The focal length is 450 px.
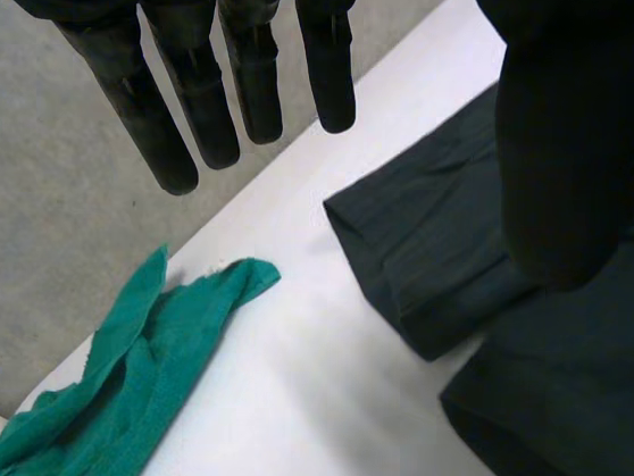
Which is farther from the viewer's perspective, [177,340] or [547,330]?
[177,340]

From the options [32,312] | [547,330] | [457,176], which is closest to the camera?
[547,330]

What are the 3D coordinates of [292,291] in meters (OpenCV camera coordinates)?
(-0.023, 0.050, 0.419)

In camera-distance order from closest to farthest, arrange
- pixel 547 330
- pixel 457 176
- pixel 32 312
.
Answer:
1. pixel 547 330
2. pixel 457 176
3. pixel 32 312

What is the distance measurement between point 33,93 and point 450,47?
0.573m

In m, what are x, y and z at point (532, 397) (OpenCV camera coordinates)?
(0.105, 0.078, 0.212)

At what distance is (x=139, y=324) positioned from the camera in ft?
1.686

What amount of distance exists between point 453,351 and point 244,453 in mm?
162

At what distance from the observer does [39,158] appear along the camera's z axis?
62.0 cm

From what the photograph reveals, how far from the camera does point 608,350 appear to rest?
0.207 metres

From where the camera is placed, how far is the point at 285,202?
0.588m

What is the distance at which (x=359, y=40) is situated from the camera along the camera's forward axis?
2.583 feet

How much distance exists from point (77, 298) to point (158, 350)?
30.7cm

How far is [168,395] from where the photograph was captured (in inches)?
14.95

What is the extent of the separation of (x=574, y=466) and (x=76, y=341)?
705mm

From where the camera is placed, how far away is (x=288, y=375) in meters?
0.337

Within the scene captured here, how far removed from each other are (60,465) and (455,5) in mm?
857

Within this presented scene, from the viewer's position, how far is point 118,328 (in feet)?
1.773

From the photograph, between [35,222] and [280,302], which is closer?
[280,302]

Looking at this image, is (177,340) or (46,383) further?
(46,383)

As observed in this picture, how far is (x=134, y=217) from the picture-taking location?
69.2cm

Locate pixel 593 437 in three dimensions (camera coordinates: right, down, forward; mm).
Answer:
(119, 86, 185)

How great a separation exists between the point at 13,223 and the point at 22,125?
13.4 cm
